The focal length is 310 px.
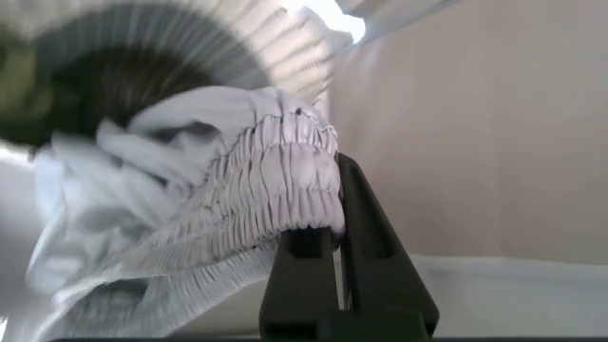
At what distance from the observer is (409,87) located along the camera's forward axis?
1.046 m

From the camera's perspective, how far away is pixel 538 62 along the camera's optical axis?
79.6cm

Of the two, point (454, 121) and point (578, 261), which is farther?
point (454, 121)

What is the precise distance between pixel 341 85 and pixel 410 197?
0.536 m

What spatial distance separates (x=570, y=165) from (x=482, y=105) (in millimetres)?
265

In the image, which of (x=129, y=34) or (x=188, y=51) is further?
(x=188, y=51)

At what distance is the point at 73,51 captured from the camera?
515mm

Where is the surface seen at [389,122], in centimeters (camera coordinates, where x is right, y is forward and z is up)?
(30.3, 108.1, 16.6)

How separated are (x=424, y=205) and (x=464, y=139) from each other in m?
0.228

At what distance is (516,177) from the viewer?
2.564 ft

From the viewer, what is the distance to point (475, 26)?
925 mm

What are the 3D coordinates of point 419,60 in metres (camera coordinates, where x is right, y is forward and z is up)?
(0.395, 1.038, 0.369)

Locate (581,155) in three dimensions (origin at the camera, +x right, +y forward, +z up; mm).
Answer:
(646, 702, 32)

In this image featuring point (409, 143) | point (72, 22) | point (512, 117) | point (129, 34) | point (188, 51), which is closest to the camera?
point (72, 22)

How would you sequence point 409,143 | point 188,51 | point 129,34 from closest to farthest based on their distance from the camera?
1. point 129,34
2. point 188,51
3. point 409,143

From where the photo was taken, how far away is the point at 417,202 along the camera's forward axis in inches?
37.75

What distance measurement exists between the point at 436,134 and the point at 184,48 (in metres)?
0.749

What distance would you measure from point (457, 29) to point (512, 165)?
467mm

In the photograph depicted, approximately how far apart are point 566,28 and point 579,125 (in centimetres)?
25.6

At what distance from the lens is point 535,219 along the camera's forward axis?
732 millimetres

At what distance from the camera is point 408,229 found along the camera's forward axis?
961 mm

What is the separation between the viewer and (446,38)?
38.72 inches
